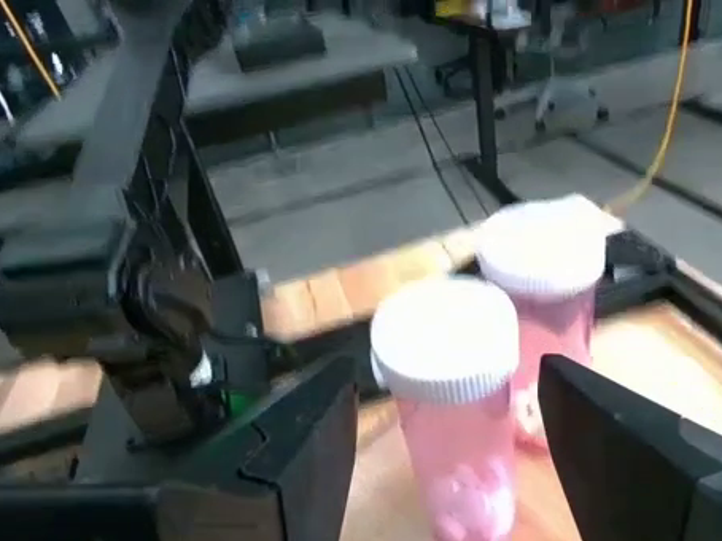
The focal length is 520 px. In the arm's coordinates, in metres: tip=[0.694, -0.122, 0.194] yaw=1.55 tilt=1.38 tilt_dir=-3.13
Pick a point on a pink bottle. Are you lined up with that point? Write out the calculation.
Pink bottle: pixel (449, 417)
Going straight down, the gripper lands at: (458, 373)
Error right in the picture ≈ -0.003 m
Error up in the picture ≈ -0.019 m
Picture right, in the arm's axes = (cos(yaw), sin(yaw)) = (cos(1.55), sin(1.55)) = (0.021, 1.000)
Picture up, in the arm's axes = (-sin(yaw), cos(yaw)) = (-1.000, 0.021)
Move = error right · picture right + error up · picture up = -0.003 · (0.021, 1.000) + (-0.019) · (-1.000, 0.021) = (0.019, -0.003) m
New position = tip + move = (0.694, -0.122) + (0.019, -0.003) = (0.713, -0.125) m
Length of the move = √(0.019² + (-0.003)²) = 0.019 m
Lined up (within 0.02 m)? 0.019 < 0.02, so yes
